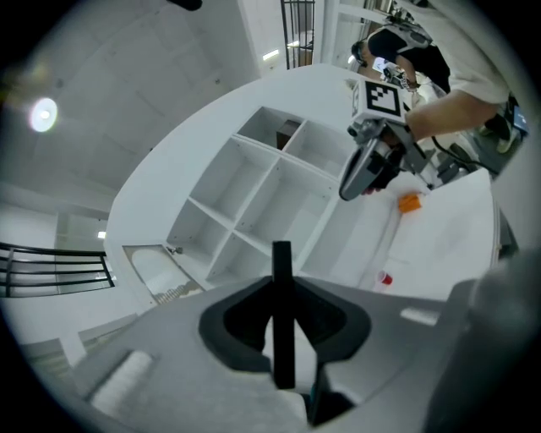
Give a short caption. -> Gripper view of white shelving
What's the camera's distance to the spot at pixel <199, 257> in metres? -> 0.686 m from the camera.
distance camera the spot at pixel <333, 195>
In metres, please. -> About 0.610 m.
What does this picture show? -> A fisheye view from a gripper camera shows a white shelf unit with square compartments in a bright room, with another hand-held device bearing a black-and-white marker nearby.
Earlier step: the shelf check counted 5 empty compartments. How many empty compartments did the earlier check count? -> 5 compartments
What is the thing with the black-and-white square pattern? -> It is a marker cube mounted on a hand-held device.
